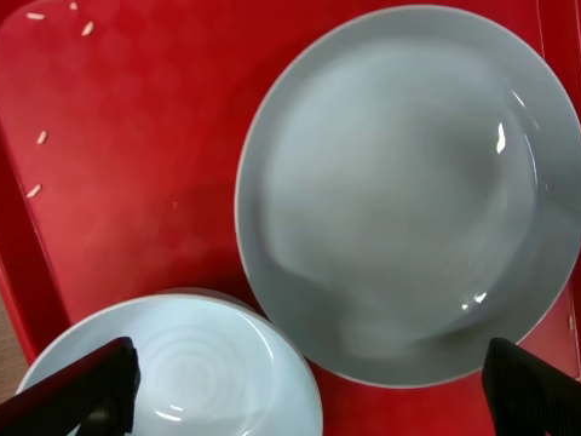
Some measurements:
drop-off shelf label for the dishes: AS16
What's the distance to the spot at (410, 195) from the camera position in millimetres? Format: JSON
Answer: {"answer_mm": 204}
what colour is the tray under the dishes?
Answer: red
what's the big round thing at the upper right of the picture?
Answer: it's an empty, shiny round dish that looks like a plate.
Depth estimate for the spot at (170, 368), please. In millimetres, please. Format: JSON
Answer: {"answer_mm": 199}
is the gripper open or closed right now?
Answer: it's open
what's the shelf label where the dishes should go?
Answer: AS16
